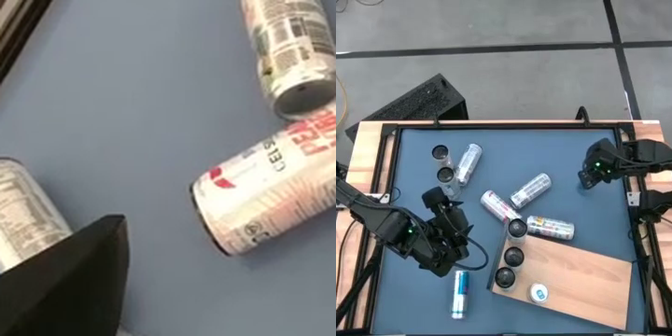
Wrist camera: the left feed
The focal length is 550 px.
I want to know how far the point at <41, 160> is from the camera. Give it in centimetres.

48.6

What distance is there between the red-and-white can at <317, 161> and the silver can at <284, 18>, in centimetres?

11.0

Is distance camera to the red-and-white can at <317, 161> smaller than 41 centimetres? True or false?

True

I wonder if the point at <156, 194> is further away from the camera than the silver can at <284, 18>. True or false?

True

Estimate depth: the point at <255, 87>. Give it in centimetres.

41.5

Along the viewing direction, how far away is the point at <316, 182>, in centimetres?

31.8

